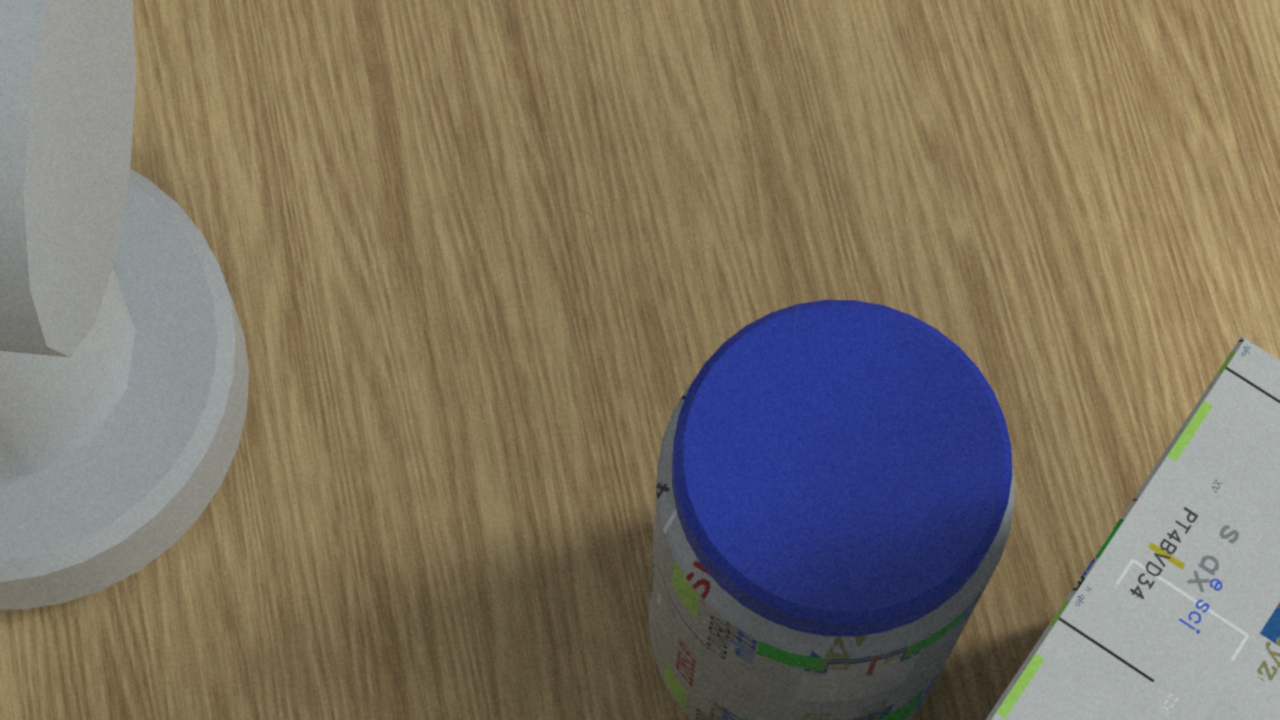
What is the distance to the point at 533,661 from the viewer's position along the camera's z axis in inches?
26.45

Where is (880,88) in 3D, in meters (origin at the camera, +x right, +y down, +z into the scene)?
(0.066, -0.074, 0.726)

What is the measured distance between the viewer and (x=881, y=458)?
0.54 m

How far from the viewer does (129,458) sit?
65.2 cm

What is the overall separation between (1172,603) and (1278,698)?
24 millimetres

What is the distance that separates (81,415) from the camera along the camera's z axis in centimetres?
63.8

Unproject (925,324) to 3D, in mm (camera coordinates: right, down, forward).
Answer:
(59, -7, 551)

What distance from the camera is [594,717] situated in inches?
26.27

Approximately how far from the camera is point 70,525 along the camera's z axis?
0.65m

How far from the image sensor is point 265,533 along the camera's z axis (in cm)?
68.2

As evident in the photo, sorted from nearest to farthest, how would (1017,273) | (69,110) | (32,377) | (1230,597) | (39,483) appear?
(1230,597)
(69,110)
(32,377)
(39,483)
(1017,273)

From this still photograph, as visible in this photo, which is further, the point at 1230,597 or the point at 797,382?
the point at 797,382

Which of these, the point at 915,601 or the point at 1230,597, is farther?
the point at 915,601

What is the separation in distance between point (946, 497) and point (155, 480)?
0.21 meters

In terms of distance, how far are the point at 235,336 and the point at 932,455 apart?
8.14 inches

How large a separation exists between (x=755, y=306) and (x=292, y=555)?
5.43 inches

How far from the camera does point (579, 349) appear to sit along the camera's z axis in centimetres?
70.0
